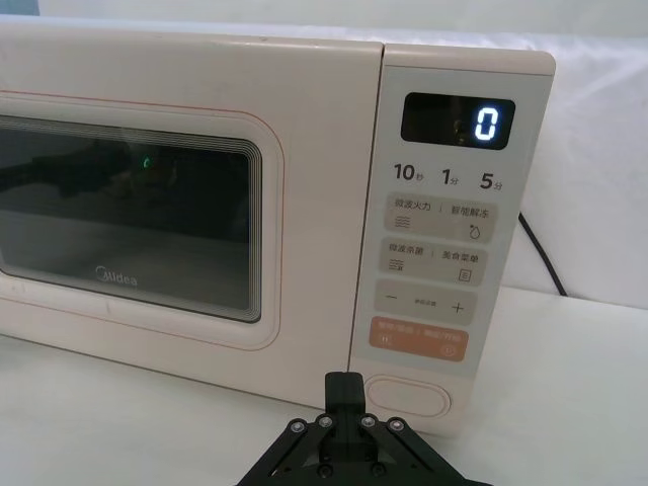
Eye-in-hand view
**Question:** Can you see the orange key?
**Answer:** Yes

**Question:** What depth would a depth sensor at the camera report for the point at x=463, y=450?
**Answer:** Approx. 285 millimetres

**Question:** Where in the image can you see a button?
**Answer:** x=407, y=398

